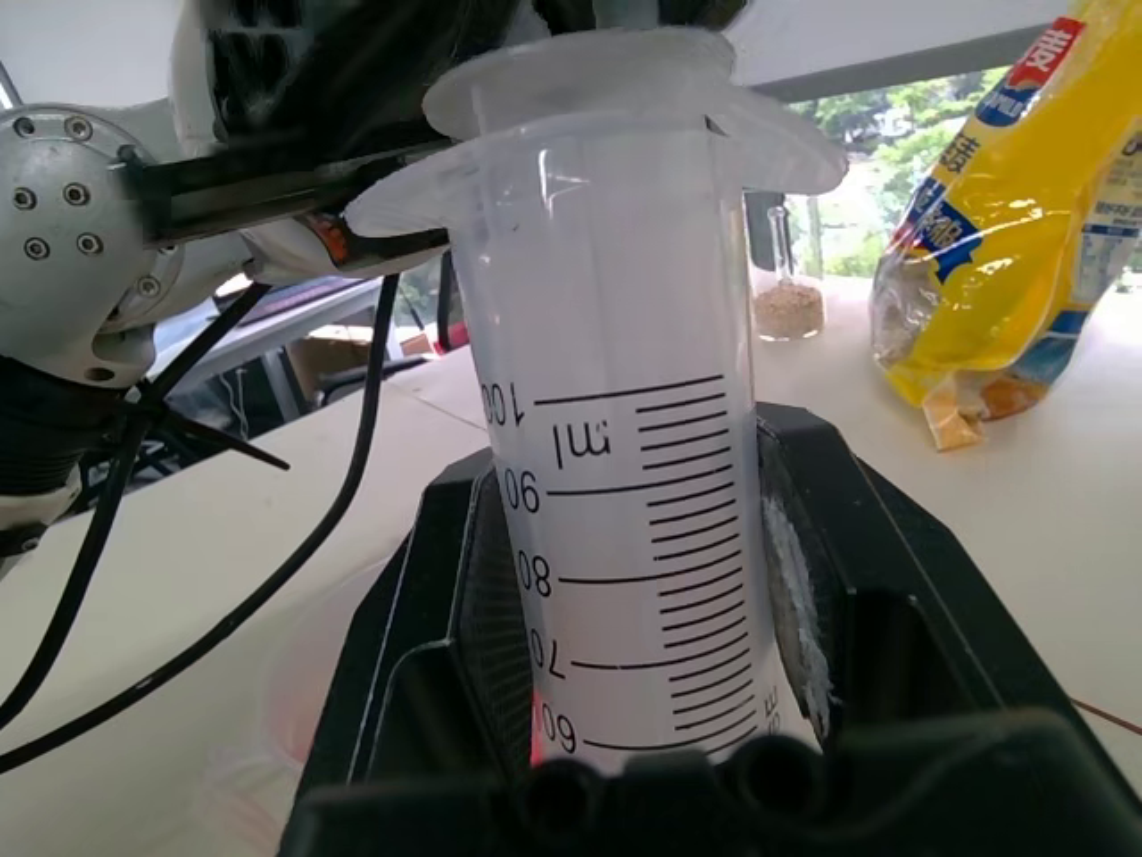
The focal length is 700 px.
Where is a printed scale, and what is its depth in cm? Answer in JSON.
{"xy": [650, 536], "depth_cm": 7.8}
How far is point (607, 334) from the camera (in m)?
0.074
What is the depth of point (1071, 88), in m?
0.308
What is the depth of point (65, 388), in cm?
19.8
